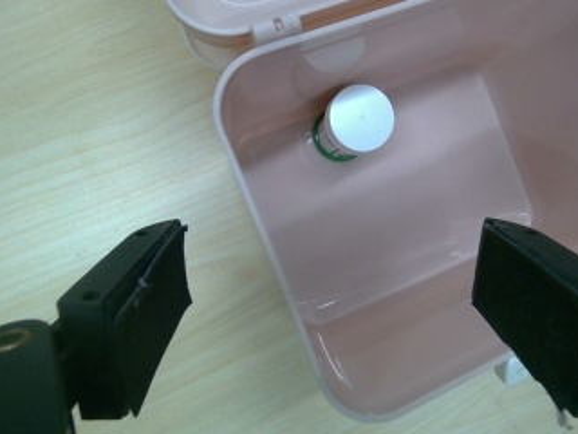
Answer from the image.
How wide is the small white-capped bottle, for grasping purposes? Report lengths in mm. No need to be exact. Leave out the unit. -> 38
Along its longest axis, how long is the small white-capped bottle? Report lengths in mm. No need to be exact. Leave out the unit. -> 57
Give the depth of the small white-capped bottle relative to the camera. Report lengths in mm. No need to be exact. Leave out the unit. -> 230
